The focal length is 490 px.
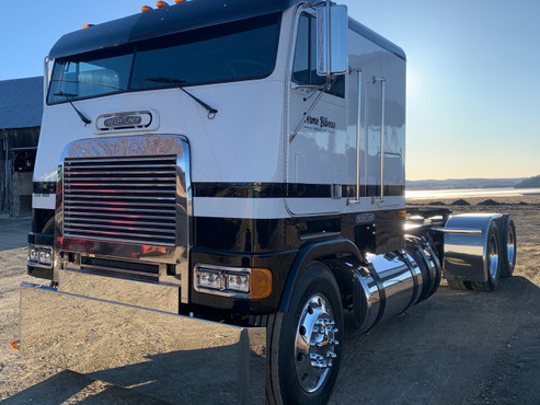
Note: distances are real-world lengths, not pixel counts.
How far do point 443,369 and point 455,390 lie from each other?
46 centimetres

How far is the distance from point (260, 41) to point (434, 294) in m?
5.66

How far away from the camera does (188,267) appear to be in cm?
343

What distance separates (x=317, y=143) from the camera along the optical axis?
3797 mm

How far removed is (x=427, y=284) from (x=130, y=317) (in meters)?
4.10

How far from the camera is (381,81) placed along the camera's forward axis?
503cm

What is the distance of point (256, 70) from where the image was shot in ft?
11.4

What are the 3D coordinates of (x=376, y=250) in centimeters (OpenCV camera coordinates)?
(104, 47, 490)

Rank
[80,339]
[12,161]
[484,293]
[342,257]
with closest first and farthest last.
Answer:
[80,339]
[342,257]
[484,293]
[12,161]

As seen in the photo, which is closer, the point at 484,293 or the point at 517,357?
the point at 517,357

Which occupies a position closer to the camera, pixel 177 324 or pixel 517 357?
pixel 177 324

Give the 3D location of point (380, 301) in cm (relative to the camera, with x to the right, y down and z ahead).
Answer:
(106, 95, 484)

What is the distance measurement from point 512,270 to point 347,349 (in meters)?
5.19

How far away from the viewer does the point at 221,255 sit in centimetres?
330

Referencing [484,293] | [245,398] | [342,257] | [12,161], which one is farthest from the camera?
[12,161]

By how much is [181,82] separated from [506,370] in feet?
12.7

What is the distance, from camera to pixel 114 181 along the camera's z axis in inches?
149

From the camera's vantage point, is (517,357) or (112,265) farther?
(517,357)

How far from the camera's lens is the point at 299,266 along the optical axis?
3.47 metres

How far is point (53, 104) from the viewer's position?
14.7 feet

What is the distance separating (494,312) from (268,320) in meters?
4.54

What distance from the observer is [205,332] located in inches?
124

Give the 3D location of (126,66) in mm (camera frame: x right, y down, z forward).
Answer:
(-1209, -1150, 4084)
